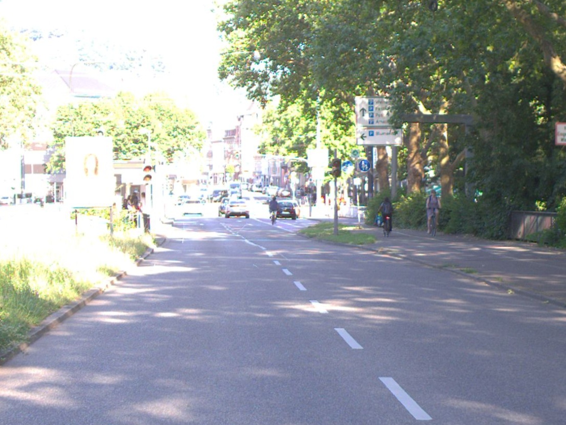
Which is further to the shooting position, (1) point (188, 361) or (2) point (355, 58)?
(2) point (355, 58)

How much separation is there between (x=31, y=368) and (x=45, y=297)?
518 cm

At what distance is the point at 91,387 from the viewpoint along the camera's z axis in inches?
567

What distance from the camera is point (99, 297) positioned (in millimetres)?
25876

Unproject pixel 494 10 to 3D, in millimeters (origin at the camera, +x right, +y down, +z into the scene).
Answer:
(5944, -5635, 50156)

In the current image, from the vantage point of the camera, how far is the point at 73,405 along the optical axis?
13.1 metres

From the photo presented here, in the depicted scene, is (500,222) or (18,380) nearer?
(18,380)

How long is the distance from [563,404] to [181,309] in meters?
11.3

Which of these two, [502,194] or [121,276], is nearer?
[121,276]

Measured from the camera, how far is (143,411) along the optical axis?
501 inches

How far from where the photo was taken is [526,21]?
51600 millimetres

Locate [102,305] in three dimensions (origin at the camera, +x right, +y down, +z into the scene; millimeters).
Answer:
(-2546, 1310, 25097)

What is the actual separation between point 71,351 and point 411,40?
41.3m

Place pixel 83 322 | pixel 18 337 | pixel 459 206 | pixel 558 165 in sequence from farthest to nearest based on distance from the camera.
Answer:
pixel 459 206 → pixel 558 165 → pixel 83 322 → pixel 18 337

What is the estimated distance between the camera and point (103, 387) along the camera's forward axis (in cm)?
1438

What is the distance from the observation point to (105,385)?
14.5 meters

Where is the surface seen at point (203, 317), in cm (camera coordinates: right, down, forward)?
(-103, 133, 2276)

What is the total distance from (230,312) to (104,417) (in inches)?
461

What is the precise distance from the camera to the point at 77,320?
858 inches

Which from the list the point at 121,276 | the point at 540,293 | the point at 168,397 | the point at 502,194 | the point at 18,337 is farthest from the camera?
the point at 502,194

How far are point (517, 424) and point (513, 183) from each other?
47043 millimetres

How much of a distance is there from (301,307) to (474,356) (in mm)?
7585

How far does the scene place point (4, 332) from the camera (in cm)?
1586
